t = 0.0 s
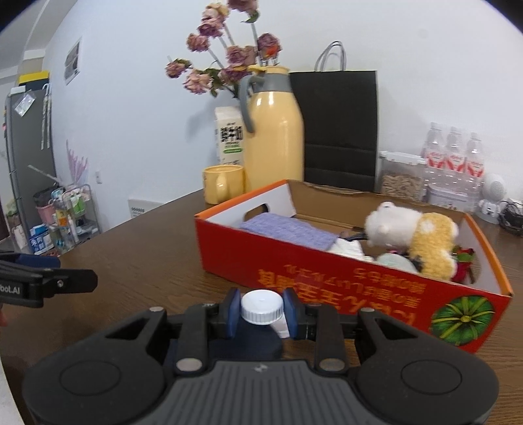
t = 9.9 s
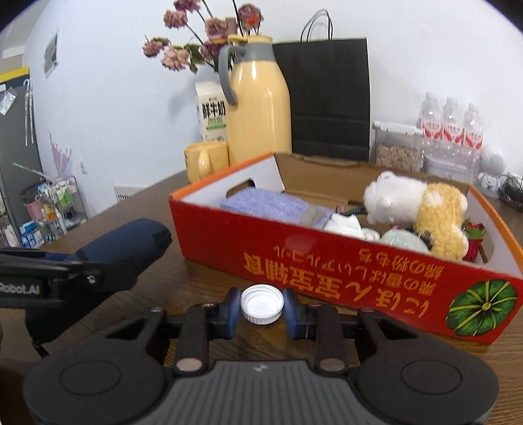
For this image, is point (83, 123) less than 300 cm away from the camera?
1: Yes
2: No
1
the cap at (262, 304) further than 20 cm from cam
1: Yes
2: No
2
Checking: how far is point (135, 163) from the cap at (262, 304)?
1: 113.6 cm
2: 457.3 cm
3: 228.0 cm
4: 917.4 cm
1
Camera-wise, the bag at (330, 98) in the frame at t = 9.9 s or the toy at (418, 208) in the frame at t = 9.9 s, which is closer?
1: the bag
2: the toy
2
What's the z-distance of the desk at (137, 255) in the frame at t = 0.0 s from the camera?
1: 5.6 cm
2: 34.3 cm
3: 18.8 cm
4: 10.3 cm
2
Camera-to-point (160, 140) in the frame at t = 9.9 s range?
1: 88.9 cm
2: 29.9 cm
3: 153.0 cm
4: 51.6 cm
1
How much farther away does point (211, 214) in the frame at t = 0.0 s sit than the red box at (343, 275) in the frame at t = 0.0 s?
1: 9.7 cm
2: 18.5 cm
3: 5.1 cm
1
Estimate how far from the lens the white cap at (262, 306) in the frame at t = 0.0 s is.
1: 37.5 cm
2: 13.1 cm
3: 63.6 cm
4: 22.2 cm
2
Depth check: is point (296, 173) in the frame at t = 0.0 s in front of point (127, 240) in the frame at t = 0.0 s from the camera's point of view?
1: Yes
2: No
2
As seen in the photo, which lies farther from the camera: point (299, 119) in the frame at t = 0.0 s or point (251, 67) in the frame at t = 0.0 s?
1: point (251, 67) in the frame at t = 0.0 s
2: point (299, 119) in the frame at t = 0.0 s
2
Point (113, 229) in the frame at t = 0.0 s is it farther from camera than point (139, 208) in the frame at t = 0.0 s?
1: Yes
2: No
2
